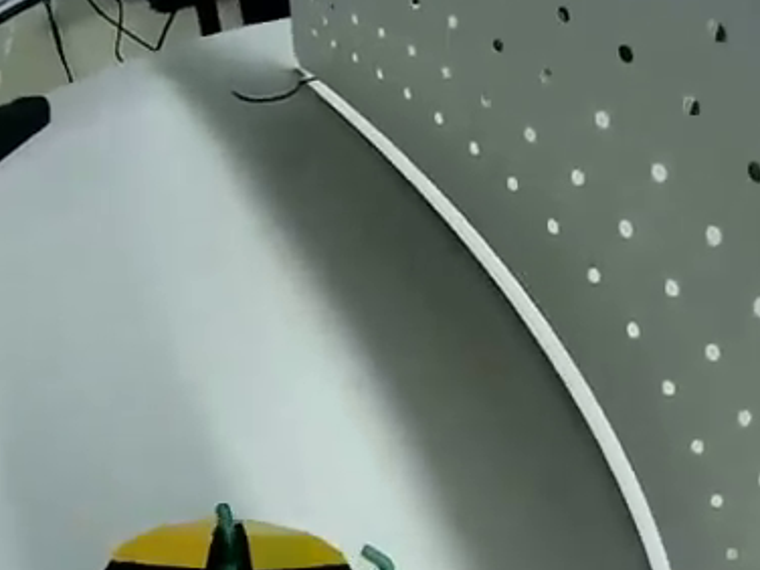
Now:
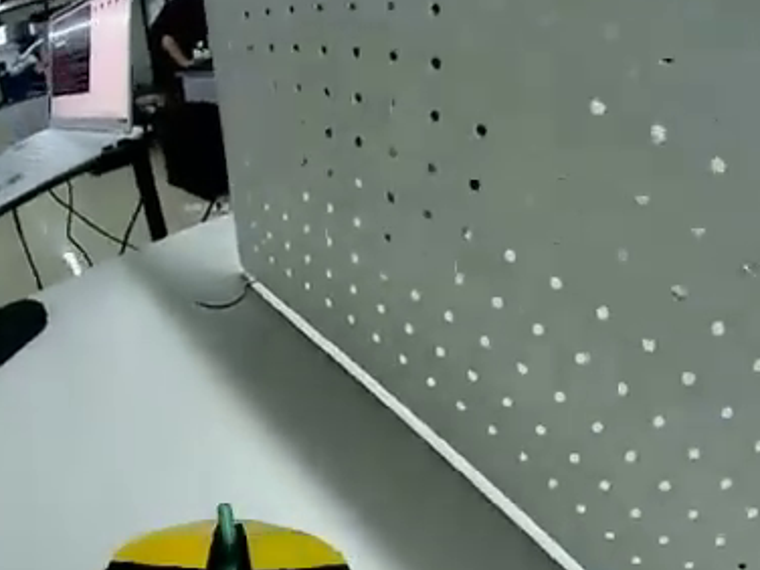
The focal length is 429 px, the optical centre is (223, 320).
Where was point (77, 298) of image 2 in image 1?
[94, 93]
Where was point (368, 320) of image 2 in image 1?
[467, 115]
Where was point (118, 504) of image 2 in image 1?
[72, 339]
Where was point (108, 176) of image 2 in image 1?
[180, 16]
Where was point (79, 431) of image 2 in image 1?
[51, 240]
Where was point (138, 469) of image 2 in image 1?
[109, 292]
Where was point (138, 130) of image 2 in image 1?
out of view
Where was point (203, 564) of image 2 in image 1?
on the gripper
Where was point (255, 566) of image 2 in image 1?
on the gripper
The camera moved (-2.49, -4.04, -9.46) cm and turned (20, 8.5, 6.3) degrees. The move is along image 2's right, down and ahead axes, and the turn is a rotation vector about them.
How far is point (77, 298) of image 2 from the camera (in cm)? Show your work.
Match in image 1: (94, 93)
Lens distortion: too large to triangulate
Depth by eye ≈ 46.5 cm
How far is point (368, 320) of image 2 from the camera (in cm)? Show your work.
Match in image 1: (467, 115)
Lens distortion: too large to triangulate
Depth by eye ≈ 28.3 cm
